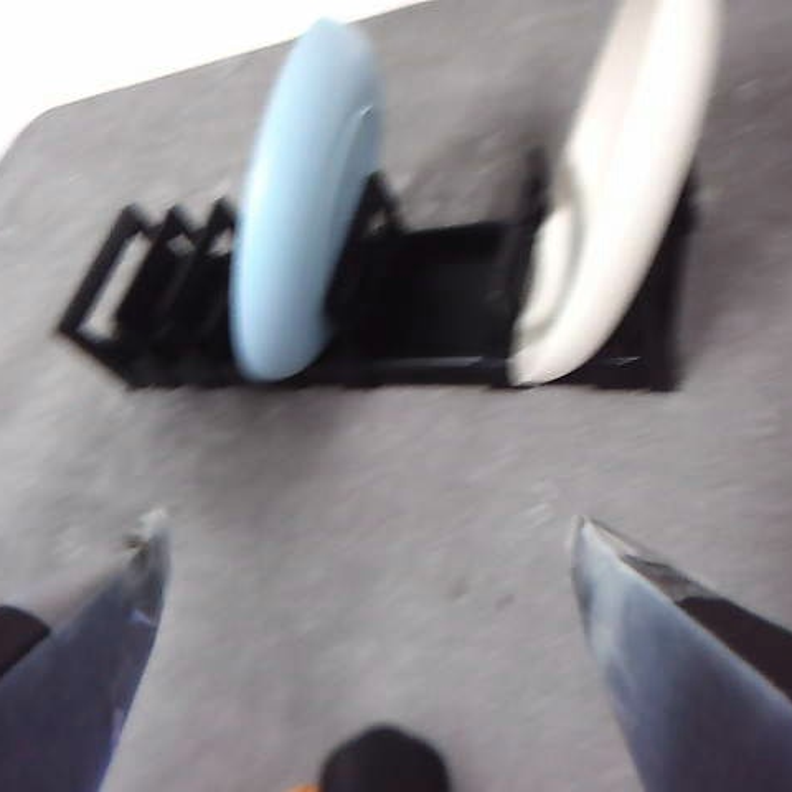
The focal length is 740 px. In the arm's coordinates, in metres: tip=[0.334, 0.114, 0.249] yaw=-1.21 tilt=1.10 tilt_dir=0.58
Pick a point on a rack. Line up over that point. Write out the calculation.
Rack: at (393, 315)
Spot straight below the gripper: below the image
Error right in the image ≈ -0.073 m
Error up in the image ≈ 0.277 m
Image right, in the arm's axes = (cos(yaw), sin(yaw)) = (cos(-1.21), sin(-1.21)) = (0.353, -0.936)
Image up, in the arm's axes = (-sin(yaw), cos(yaw)) = (0.936, 0.353)
Move = error right × image right + error up × image up = -0.073 × (0.353, -0.936) + 0.277 × (0.936, 0.353) = (0.234, 0.166) m
New position = tip + move = (0.334, 0.114) + (0.234, 0.166) = (0.568, 0.280) m
Length of the move = √(0.234² + 0.166²) = 0.287 m
Lined up before the move (within 0.02 m)? 0.287 ≥ 0.02, so no
